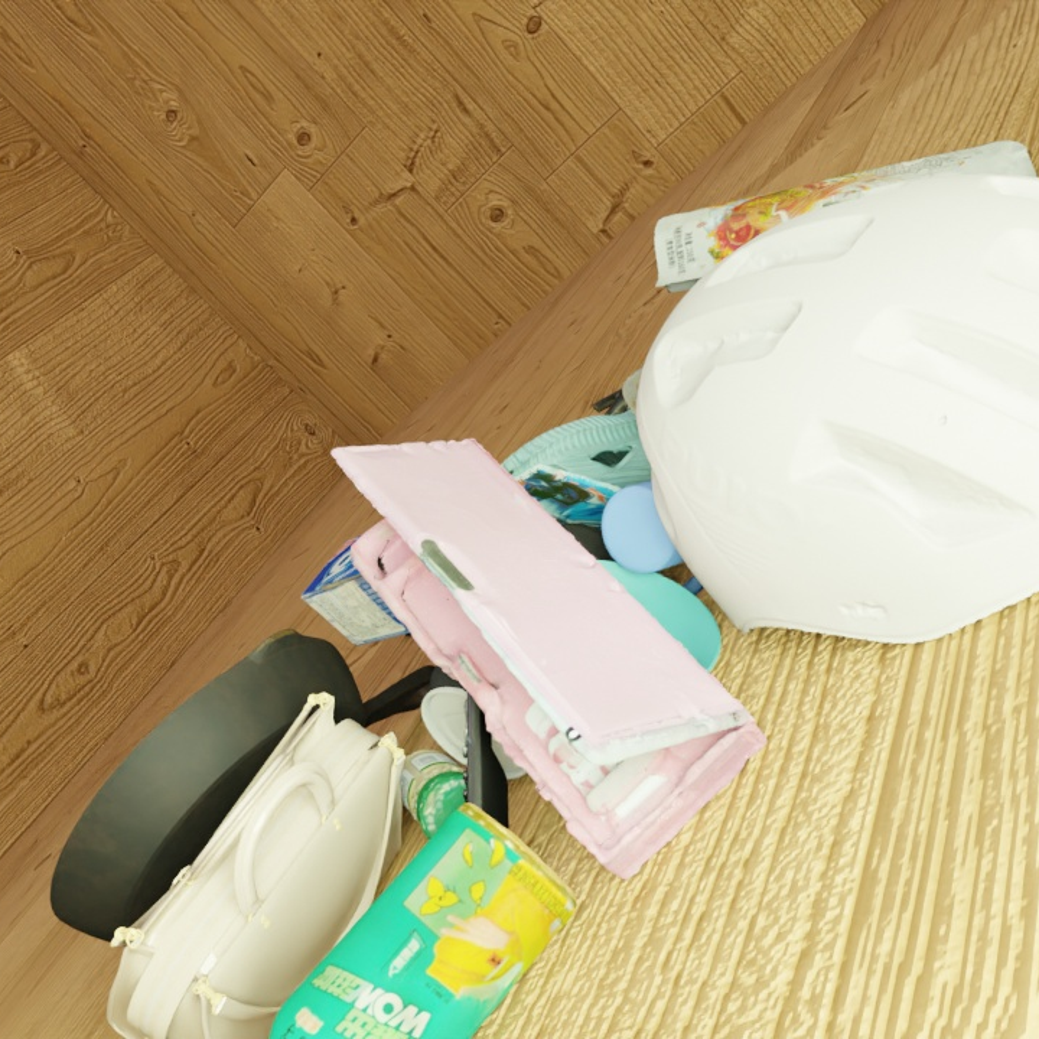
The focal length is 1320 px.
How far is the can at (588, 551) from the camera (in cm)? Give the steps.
Opposite edges: (423, 544), (608, 769)
True size ≈ 17.0 cm
Size in pixels = sqrt((608 - 423)^2 + (769 - 544)^2) = 291 px
Distance = focal length * true size / size in pixels = 1320 * 17.0 / 291 = 77.1 cm
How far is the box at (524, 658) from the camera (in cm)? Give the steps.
Opposite edges: (338, 448), (693, 817)
True size ≈ 23.0 cm
Size in pixels = sqrt((693 - 338)^2 + (817 - 448)^2) = 512 px
Distance = focal length * true size / size in pixels = 1320 * 23.0 / 512 = 59.3 cm
